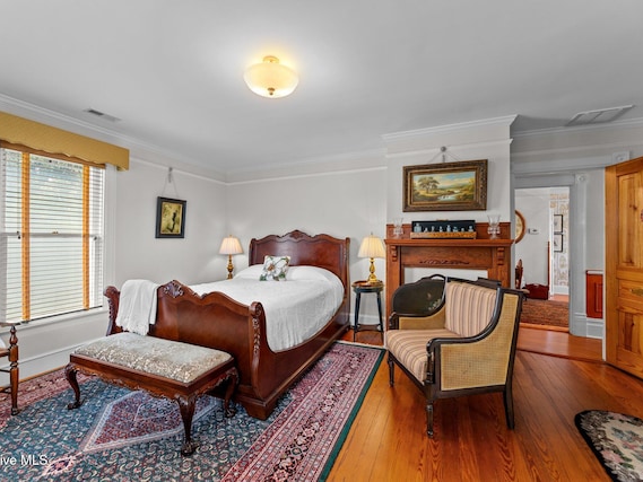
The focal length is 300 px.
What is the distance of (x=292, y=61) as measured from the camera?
7.40 feet

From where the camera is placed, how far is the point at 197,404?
2384 millimetres

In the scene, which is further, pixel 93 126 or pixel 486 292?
pixel 93 126

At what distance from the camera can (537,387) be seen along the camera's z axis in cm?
278

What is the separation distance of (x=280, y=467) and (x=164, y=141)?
394 centimetres

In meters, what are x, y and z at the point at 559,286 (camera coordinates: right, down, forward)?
(5.61, 1.07, 7.43)

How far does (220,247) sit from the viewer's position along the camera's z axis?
16.7 feet

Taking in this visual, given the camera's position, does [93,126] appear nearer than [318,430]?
No

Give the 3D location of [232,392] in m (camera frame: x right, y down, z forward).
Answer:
(-0.66, 1.11, 2.19)

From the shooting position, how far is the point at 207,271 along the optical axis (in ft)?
16.7

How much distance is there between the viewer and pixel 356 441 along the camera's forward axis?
1.98m

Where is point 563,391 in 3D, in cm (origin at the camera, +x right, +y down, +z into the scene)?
(208, 130, 273)

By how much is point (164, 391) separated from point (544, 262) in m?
8.19

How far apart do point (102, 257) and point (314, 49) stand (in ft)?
10.8

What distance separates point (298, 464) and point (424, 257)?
2.63 m

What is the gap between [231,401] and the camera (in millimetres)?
2294

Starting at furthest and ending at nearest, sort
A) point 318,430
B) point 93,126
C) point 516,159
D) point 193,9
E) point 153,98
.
point 516,159 > point 93,126 > point 153,98 > point 318,430 > point 193,9

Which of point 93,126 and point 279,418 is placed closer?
point 279,418

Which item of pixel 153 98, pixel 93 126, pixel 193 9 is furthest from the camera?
pixel 93 126

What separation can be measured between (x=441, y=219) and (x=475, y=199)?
16.3 inches

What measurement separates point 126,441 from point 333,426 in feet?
4.52

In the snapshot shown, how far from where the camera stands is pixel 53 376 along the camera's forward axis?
2.77 m

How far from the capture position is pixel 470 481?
1676 mm
